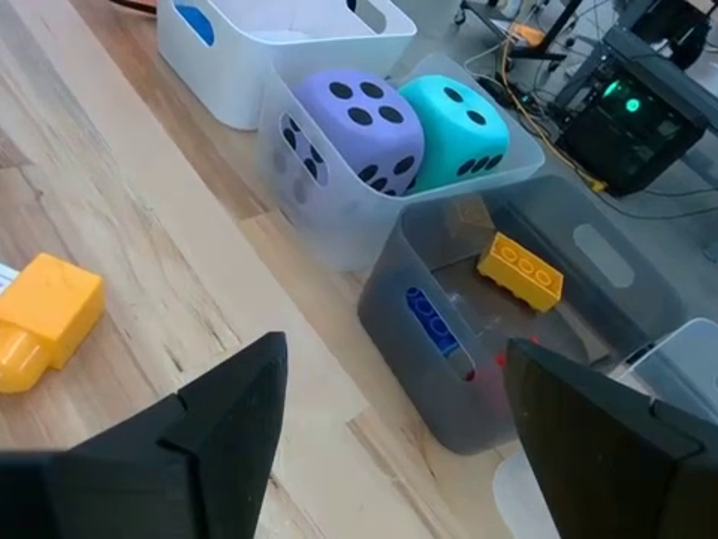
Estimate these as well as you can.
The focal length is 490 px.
### Should a gripper that must stay clear of the yellow brick at pixel (509, 262) avoid moving left from the purple die at pixel (362, 114), as seen by the camera?
1: yes
2: no
2

### Which appears later when sweeping across the photo from left to right, the yellow brick at pixel (509, 262) or the purple die at pixel (362, 114)?
1: the yellow brick
2: the purple die
1

